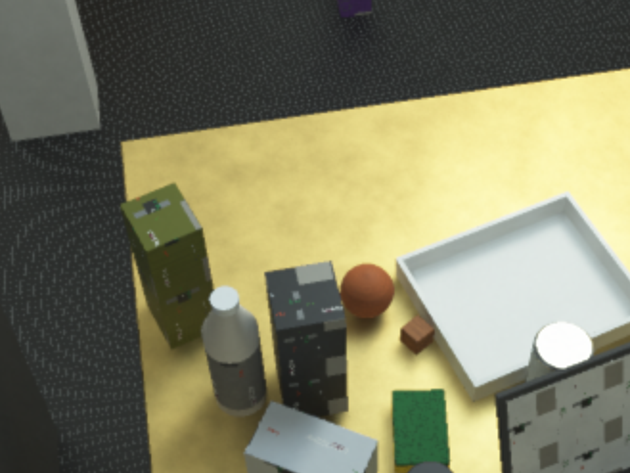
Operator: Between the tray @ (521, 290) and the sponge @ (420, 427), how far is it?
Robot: 0.25m
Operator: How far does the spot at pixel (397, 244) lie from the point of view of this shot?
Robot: 1.50m
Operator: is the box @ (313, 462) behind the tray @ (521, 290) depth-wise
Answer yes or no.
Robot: no
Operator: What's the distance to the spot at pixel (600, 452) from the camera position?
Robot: 1.24m
